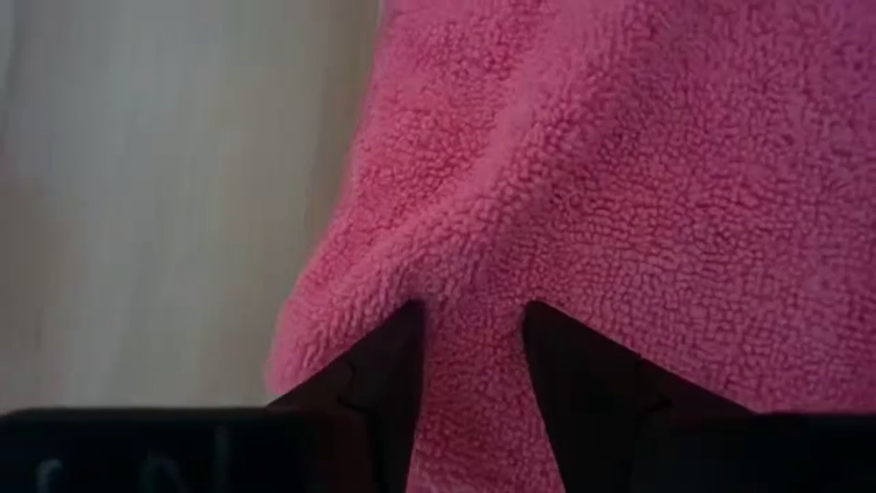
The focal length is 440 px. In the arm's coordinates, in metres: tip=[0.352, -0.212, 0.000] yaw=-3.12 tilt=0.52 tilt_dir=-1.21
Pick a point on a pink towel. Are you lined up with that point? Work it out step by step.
Pink towel: at (472, 293)
Going straight down, the gripper lands at: (482, 327)
Error right in the image ≈ -0.002 m
Error up in the image ≈ 0.008 m
Image right, in the arm's axes = (cos(yaw), sin(yaw)) = (cos(-3.12), sin(-3.12)) = (-1.000, -0.022)
Image up, in the arm's axes = (-sin(yaw), cos(yaw)) = (0.022, -1.000)
Move = error right × image right + error up × image up = -0.002 × (-1.000, -0.022) + 0.008 × (0.022, -1.000) = (0.002, -0.008) m
New position = tip + move = (0.352, -0.212) + (0.002, -0.008) = (0.354, -0.220) m
Distance to move = √(0.002² + (-0.008)²) = 0.008 m
Lined up (within 0.02 m)? 0.008 < 0.02, so yes
